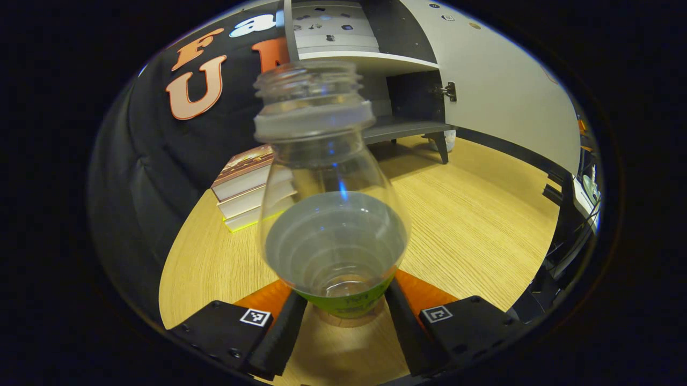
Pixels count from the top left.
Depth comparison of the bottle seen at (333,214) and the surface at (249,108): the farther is the surface at (249,108).
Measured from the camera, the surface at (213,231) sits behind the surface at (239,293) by 13.4 cm.
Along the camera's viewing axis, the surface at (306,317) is 14.7 cm out.
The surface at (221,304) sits 6.3 cm from the camera.
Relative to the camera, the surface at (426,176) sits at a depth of 36.6 cm.
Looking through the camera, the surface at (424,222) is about 24.5 cm away.
